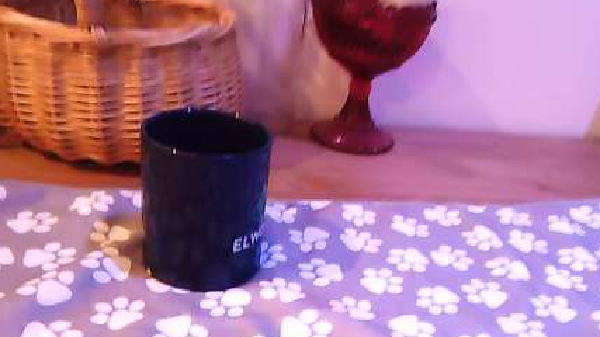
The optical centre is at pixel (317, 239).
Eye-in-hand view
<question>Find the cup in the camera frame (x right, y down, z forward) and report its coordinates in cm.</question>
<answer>(-6.5, -4.8, 36.6)</answer>
